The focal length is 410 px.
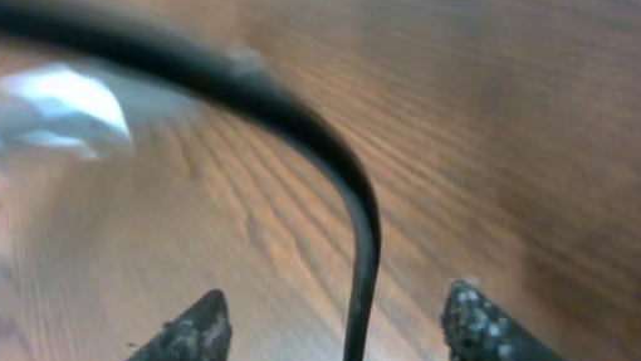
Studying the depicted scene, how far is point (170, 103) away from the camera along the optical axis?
0.363 meters

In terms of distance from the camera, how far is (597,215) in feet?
0.512

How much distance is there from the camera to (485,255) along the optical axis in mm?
172

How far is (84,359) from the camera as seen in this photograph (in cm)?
28.0

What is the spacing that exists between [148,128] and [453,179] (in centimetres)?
27.9

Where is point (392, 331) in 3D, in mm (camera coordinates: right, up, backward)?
(32, -66, -179)

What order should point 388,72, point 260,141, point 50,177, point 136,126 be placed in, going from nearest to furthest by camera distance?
point 388,72
point 260,141
point 136,126
point 50,177

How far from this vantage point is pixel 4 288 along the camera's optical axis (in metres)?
0.382

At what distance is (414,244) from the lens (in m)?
0.191

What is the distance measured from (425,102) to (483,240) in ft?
0.275

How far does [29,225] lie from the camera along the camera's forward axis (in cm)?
40.8

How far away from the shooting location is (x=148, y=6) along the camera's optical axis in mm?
486

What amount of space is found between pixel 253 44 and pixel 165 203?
5.69 inches

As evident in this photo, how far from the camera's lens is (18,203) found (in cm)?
44.6

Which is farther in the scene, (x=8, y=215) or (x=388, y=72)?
(x=8, y=215)

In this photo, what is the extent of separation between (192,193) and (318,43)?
5.49 inches

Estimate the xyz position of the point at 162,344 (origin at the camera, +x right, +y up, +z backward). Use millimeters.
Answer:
(-29, -30, -74)

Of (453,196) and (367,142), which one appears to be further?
(367,142)

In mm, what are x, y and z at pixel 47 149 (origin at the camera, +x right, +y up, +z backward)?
(-311, 36, -466)

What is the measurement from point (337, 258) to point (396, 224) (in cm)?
3.5

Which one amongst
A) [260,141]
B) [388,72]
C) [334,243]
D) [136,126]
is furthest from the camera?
[136,126]

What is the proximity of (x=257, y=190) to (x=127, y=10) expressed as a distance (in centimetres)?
39.8
